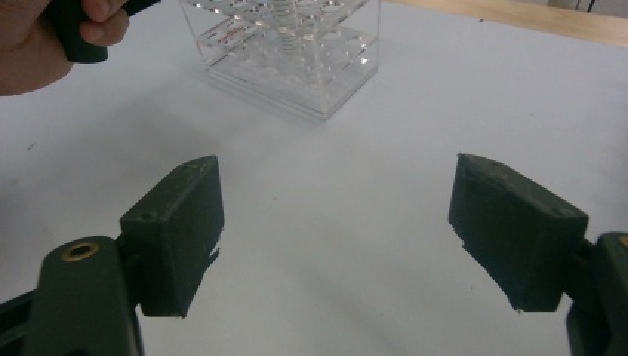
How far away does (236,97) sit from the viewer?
29.3 cm

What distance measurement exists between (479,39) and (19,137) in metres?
0.434

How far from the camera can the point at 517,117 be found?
0.780ft

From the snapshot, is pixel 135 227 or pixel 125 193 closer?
pixel 135 227

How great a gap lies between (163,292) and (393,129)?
0.207m

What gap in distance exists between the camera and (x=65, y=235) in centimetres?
21.6

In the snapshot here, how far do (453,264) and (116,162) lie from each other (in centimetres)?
25.5

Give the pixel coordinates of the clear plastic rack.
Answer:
(296, 67)

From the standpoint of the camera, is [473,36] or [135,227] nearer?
[135,227]

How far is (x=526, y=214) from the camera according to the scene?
73mm

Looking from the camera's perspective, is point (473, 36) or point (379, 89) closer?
point (379, 89)

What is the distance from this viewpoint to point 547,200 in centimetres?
7.3

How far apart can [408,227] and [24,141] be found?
33.3cm

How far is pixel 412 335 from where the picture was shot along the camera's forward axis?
6.14 inches

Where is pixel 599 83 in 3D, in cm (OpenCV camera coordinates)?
(22.3, -7.3, 25.0)

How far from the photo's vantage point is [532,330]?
0.152 m

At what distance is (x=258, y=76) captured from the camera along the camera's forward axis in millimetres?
307

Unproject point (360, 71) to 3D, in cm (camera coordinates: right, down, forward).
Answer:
(4.1, -9.3, 28.2)
